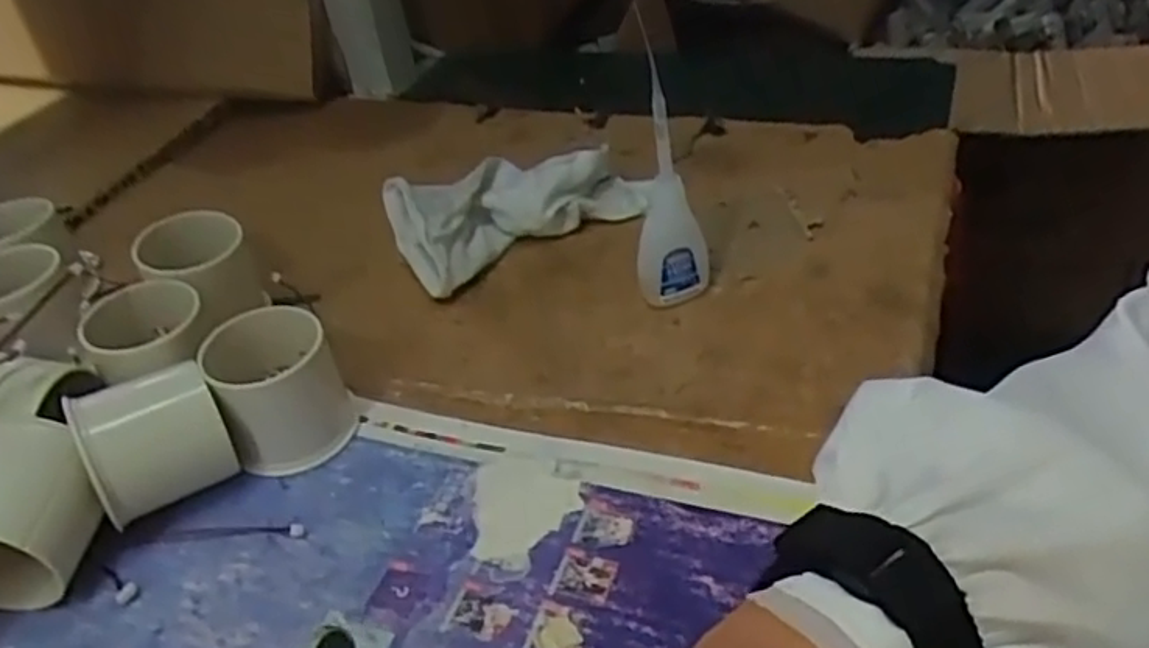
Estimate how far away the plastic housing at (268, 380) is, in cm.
38.7
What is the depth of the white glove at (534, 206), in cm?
50.7
